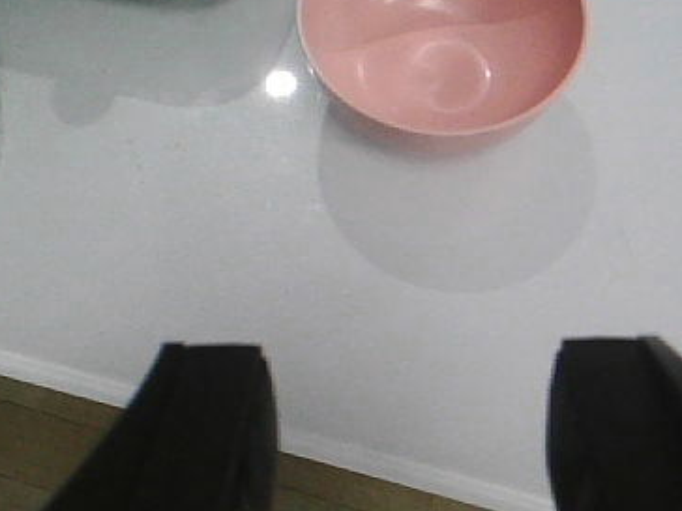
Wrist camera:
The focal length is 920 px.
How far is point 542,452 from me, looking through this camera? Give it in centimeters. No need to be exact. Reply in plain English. Its depth is about 39 centimeters.
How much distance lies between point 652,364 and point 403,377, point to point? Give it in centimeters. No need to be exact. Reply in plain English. Roughly 30 centimeters in a straight line.
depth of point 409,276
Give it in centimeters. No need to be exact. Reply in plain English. Maybe 43 centimeters.
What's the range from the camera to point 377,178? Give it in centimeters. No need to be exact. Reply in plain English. 45 centimeters, roughly.
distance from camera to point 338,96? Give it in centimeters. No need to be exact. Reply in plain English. Its depth is about 40 centimeters.
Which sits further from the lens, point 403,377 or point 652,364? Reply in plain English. Point 403,377 is the farther one.
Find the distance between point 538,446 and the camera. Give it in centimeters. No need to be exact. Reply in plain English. Estimated at 39 centimeters.
